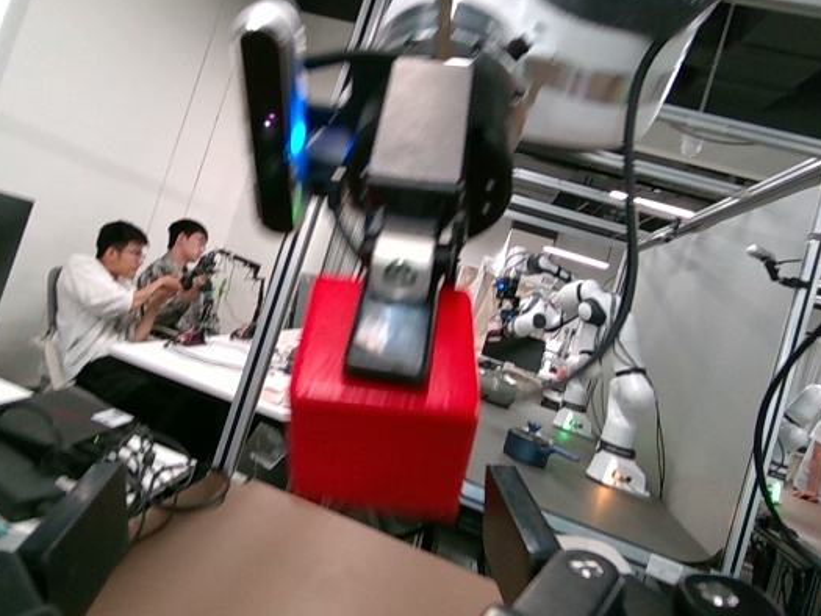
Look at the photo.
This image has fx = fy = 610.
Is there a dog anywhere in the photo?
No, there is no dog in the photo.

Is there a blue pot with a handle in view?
Yes, there is.

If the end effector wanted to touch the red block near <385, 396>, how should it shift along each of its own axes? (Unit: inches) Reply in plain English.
Move 0.9 inches right, 0.3 inches up and 1.8 inches forward.

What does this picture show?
A robot gripper holds a red block in a lab, with two people seated at a white table and white robot arms in the background.

